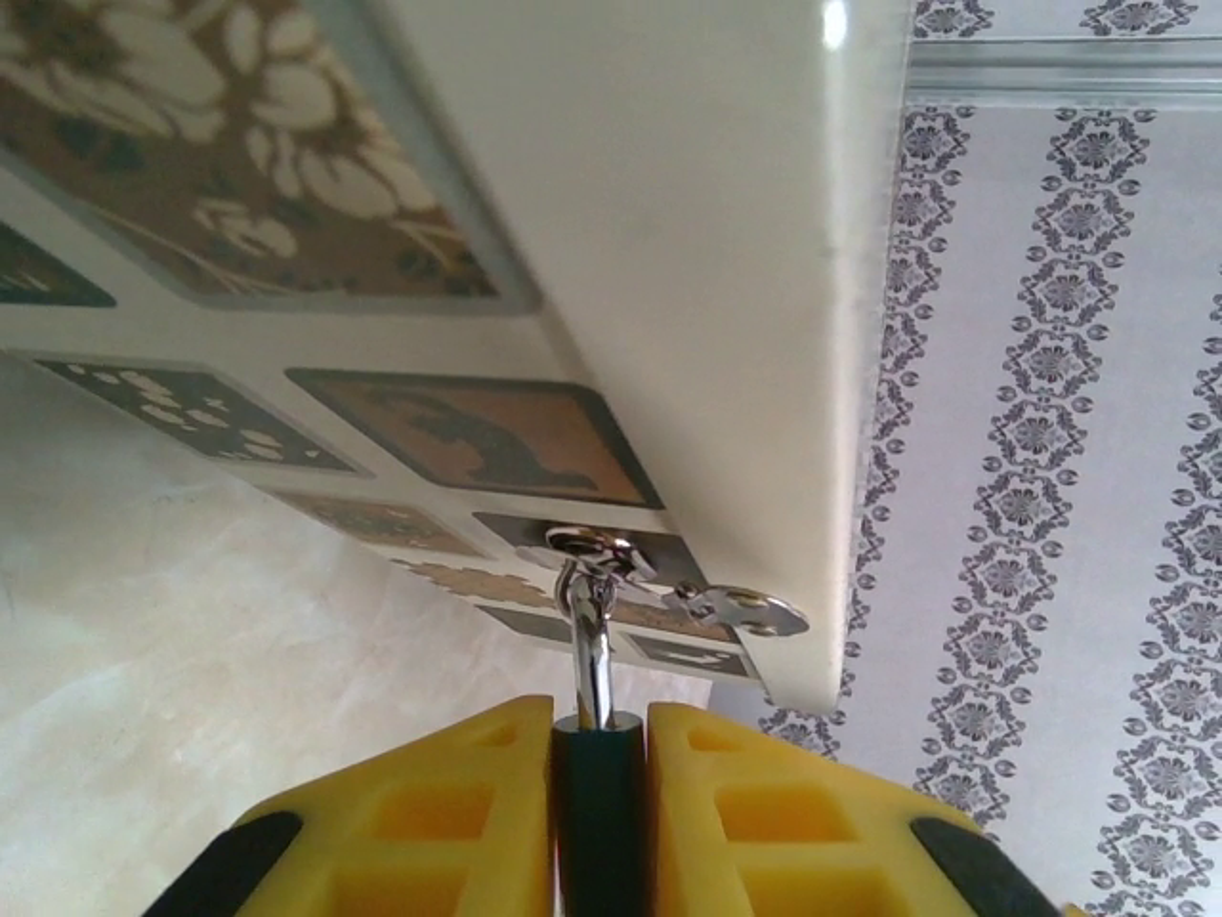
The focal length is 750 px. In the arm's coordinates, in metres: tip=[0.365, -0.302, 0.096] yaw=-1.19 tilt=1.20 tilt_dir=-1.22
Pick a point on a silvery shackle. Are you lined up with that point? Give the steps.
Silvery shackle: pixel (589, 640)
Where the gripper would land, going straight down: (152, 593)
Error right in the picture ≈ 0.004 m
Error up in the picture ≈ 0.011 m, ignoring height (the point only appears below the landing spot because of the viewpoint)
Picture right, in the arm's axes = (cos(yaw), sin(yaw)) = (cos(-1.19), sin(-1.19)) = (0.372, -0.928)
Picture up, in the arm's axes = (-sin(yaw), cos(yaw)) = (0.928, 0.372)
Move = error right * picture right + error up * picture up = 0.004 * (0.372, -0.928) + 0.011 * (0.928, 0.372) = (0.012, 0.000) m
New position = tip + move = (0.365, -0.302) + (0.012, 0.000) = (0.377, -0.302) m
Length of the move = sqrt(0.012^2 + 0.000^2) = 0.012 m
Lined up (within 0.02 m)? 0.012 < 0.02, so yes
